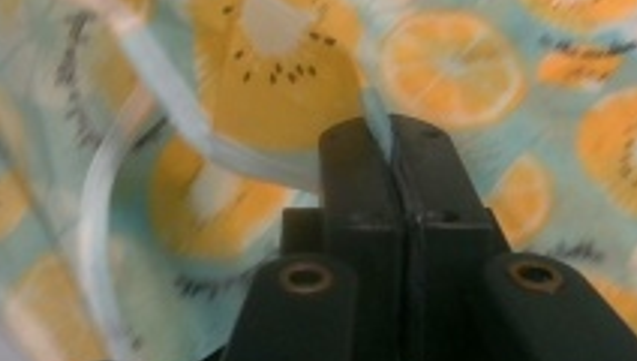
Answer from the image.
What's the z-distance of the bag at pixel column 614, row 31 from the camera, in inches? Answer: 9.1
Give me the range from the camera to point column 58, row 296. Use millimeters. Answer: 193
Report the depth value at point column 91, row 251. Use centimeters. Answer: 19.3
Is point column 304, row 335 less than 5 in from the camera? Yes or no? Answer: yes
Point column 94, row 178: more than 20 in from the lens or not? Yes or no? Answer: no
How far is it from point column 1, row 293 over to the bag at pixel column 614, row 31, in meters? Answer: 0.220
